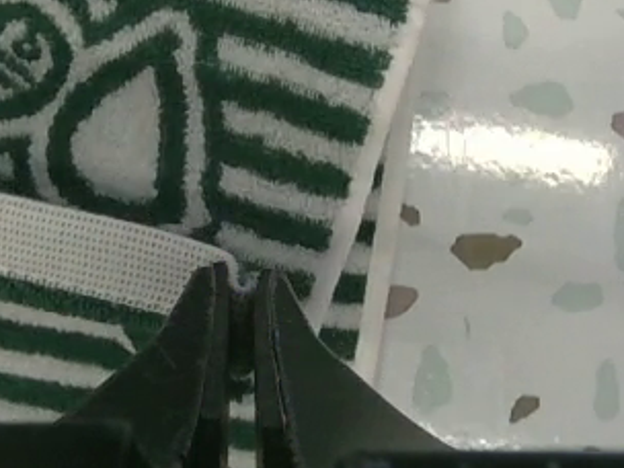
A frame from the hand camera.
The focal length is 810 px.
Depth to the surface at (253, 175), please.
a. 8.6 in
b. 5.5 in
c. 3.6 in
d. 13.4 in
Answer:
a
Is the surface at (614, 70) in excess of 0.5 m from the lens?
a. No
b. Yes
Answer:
a
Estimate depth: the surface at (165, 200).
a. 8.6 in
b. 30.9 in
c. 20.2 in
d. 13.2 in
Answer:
a
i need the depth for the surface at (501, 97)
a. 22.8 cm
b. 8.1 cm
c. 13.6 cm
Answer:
a
